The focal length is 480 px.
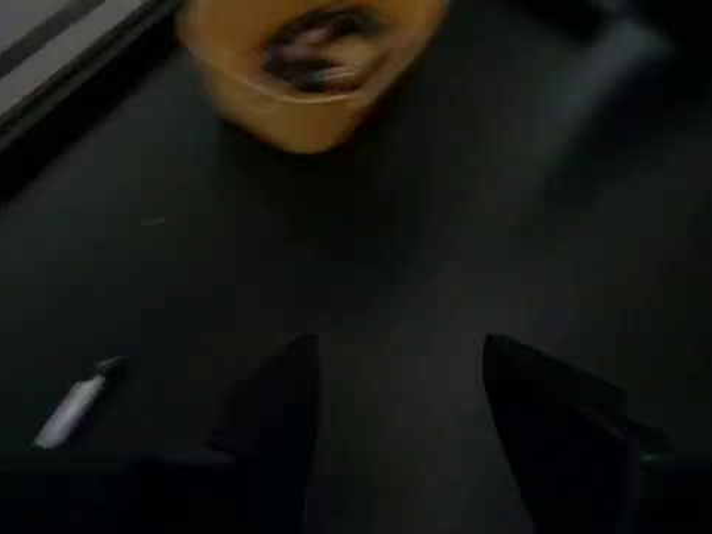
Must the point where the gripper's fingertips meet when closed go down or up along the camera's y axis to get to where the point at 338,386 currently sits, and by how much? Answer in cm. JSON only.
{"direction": "down", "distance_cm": 4.0}

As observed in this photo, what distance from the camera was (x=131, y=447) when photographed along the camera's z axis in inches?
8.66

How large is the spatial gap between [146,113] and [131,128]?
0.045 ft

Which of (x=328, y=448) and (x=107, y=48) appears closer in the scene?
(x=328, y=448)

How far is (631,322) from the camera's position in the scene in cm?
27.4

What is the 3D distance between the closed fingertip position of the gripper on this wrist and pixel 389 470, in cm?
14.2

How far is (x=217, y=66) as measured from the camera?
0.253 m

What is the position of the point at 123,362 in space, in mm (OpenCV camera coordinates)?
(-114, 47, 234)

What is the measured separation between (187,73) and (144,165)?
7.4 centimetres

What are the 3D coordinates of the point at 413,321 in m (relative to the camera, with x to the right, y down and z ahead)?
(0.031, 0.029, 0.260)

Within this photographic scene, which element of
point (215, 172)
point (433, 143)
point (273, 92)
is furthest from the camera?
point (433, 143)

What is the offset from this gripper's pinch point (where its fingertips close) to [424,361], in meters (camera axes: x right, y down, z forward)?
(0.026, 0.029, 0.142)

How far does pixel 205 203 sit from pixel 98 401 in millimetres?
116

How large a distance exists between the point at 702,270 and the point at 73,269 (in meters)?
0.365

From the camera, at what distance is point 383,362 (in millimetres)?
249

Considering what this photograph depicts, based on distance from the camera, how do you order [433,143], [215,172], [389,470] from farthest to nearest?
[433,143], [215,172], [389,470]

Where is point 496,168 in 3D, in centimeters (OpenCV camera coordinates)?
(9.0, -6.3, 30.7)

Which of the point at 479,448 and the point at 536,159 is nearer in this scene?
the point at 479,448

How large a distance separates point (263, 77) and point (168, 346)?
0.176 metres

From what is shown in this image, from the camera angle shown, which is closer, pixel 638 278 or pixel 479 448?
pixel 479 448

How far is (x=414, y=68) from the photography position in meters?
0.334

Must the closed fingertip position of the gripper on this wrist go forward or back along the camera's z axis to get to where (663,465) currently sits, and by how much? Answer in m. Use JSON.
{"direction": "back", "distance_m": 0.056}

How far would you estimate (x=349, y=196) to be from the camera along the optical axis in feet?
0.941

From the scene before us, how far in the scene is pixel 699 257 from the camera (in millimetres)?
298

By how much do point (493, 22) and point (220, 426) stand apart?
380 mm

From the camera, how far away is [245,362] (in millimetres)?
241

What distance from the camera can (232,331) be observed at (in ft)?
0.810
